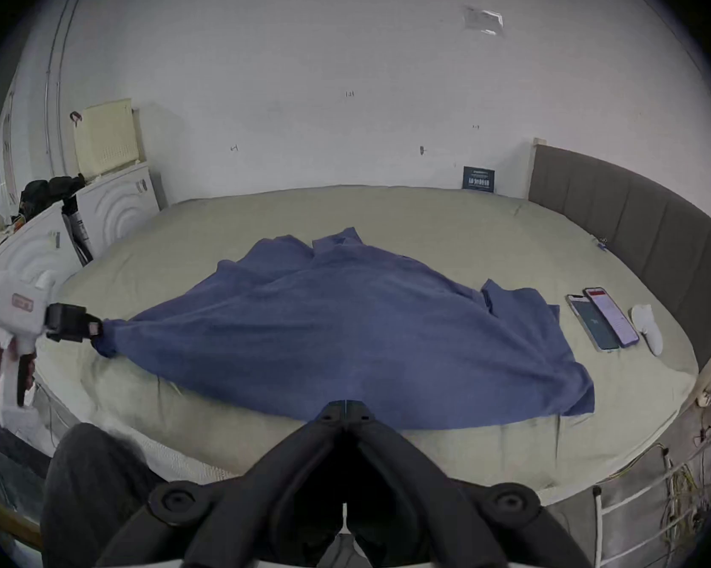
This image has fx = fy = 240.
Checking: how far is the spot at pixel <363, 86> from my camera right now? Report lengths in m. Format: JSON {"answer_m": 0.883}
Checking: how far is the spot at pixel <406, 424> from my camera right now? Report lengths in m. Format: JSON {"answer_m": 0.194}
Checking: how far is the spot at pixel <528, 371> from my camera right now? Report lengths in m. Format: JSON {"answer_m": 0.220}
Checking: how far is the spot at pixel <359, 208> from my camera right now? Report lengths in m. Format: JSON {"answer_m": 0.747}
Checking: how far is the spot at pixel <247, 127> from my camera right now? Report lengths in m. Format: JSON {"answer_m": 1.006}
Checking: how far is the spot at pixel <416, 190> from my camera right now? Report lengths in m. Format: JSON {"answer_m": 0.990}
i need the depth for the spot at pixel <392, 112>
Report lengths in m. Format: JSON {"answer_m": 0.947}
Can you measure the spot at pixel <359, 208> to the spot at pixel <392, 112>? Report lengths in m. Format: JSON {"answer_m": 0.620}
